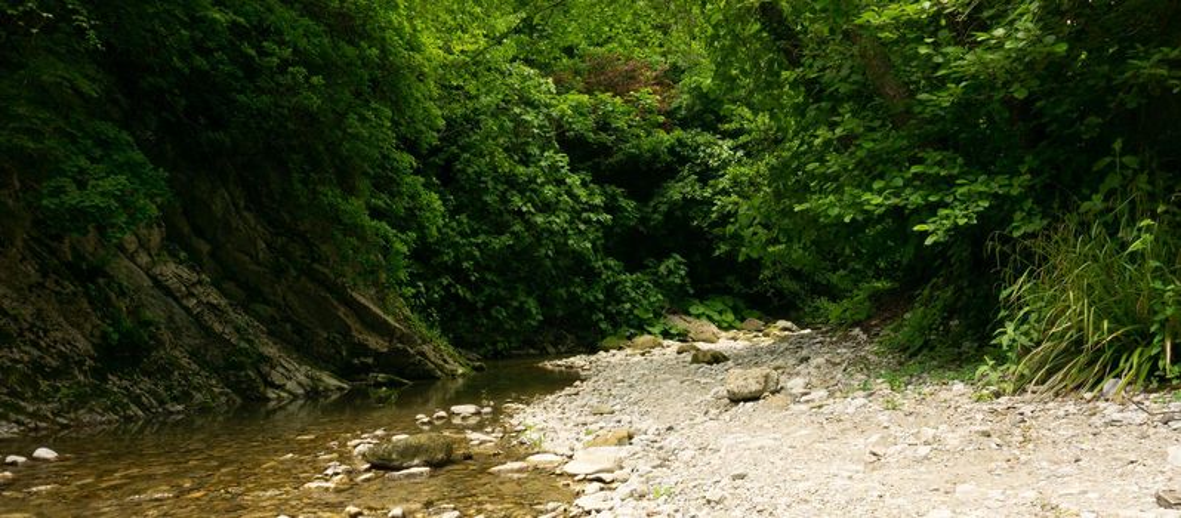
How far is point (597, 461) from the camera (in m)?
5.047
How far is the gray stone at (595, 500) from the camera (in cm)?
420.1
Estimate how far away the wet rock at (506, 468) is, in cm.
528.3
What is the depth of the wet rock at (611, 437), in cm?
566.8
